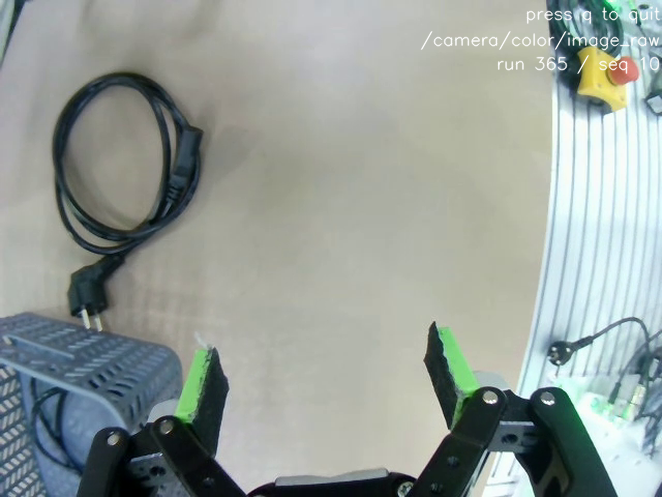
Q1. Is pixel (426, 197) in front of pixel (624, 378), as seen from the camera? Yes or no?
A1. yes

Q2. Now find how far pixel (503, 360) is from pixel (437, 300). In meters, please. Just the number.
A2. 0.091

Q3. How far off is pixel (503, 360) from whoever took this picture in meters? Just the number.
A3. 0.312

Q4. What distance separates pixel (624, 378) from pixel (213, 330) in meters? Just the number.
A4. 0.584

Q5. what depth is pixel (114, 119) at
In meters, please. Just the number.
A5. 0.282

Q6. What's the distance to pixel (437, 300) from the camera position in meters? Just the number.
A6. 0.305

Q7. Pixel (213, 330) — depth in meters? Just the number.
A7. 0.299

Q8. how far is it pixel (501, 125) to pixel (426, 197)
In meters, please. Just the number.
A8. 0.099

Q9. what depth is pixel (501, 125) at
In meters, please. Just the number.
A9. 0.296

